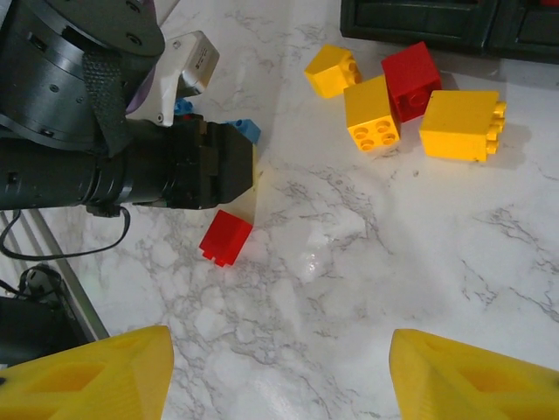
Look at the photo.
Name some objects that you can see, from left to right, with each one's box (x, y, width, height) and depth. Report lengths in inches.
1. red toy block: [199, 210, 53, 57], 11.3 in
2. yellow toy block: [305, 45, 57, 54], 11.0 in
3. black plastic crate: [341, 0, 218, 63], 8.1 in
4. yellow toy block: [344, 75, 55, 76], 9.5 in
5. red toy block: [382, 42, 60, 80], 9.4 in
6. yellow toy block: [420, 91, 87, 71], 8.1 in

